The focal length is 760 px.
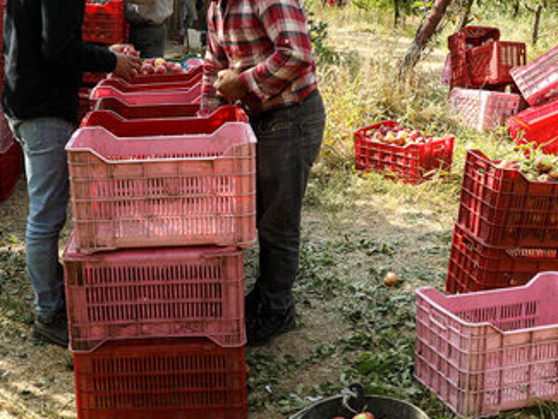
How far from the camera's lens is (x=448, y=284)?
502 cm

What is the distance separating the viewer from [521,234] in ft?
14.7

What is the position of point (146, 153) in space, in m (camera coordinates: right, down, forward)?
(-0.61, -0.26, 3.48)

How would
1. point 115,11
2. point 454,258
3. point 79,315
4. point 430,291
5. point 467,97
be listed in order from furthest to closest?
point 467,97, point 115,11, point 454,258, point 430,291, point 79,315

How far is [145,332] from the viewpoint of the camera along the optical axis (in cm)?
343

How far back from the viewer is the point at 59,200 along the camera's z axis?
4263 millimetres

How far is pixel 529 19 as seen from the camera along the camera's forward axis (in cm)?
2131

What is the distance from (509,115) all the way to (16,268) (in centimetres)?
630

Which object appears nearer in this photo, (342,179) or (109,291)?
(109,291)

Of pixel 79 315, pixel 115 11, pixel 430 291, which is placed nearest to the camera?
pixel 79 315

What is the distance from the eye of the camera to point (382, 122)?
8238mm

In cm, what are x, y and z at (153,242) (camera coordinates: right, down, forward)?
(-56, 15, 333)

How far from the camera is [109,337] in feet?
11.2

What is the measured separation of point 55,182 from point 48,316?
81 centimetres

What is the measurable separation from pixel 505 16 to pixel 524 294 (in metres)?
20.2

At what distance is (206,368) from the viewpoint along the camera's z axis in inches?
140

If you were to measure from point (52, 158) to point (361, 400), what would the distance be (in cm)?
220

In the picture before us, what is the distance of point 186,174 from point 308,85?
1160 mm

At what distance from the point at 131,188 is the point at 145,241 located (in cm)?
25

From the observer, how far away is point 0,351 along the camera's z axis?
14.1 ft

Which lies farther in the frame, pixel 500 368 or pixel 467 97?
pixel 467 97

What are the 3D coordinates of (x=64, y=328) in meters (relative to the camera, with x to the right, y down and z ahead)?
(-1.28, 0.71, 4.44)

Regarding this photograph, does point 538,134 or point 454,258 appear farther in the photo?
point 538,134
